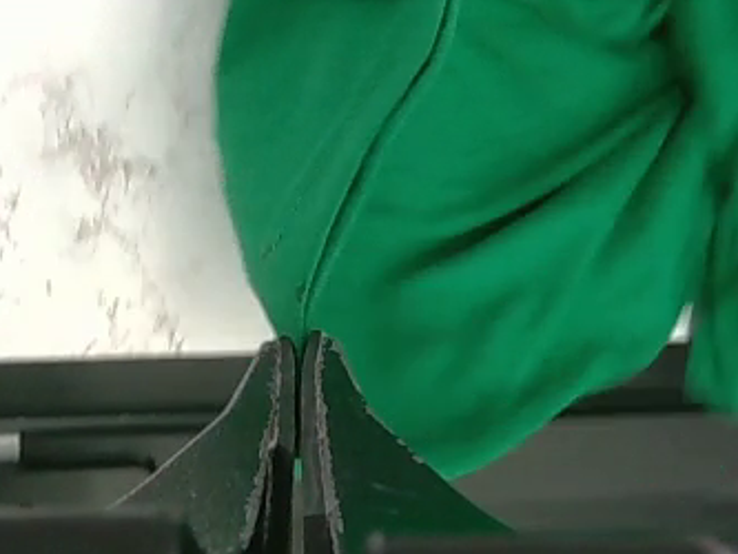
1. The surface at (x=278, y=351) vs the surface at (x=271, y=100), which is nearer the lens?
the surface at (x=278, y=351)
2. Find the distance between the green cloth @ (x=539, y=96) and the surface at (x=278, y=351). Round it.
9 in
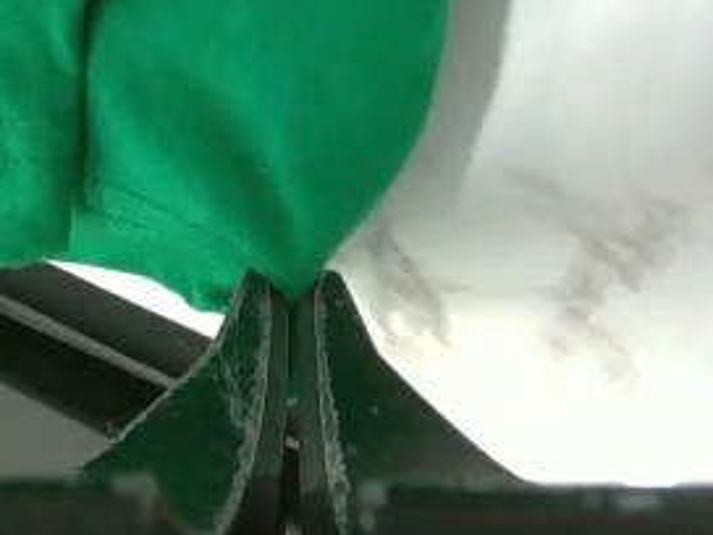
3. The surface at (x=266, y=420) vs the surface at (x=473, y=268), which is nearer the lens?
the surface at (x=266, y=420)
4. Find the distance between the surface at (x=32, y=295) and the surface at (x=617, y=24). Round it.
5 in
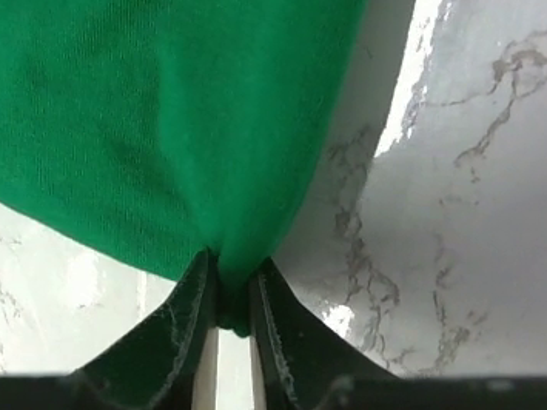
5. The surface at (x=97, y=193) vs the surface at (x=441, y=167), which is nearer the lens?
the surface at (x=441, y=167)
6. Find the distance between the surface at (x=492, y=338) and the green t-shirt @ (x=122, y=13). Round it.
4 in
